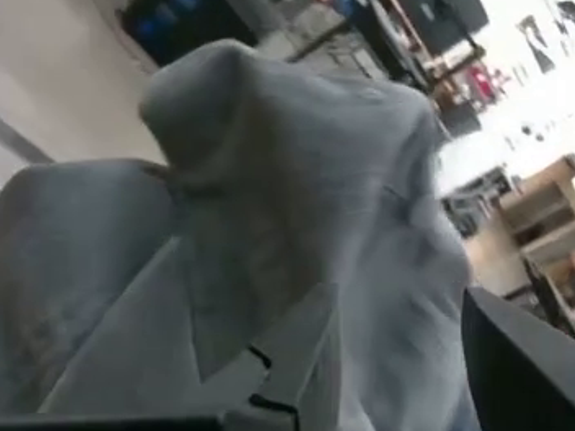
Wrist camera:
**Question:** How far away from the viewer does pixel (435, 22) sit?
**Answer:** ~116.2 inches

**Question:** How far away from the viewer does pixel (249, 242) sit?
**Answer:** ~6.1 inches

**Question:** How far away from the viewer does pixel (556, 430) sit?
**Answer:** ~2.5 inches

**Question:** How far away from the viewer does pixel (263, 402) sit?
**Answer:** ~2.4 inches

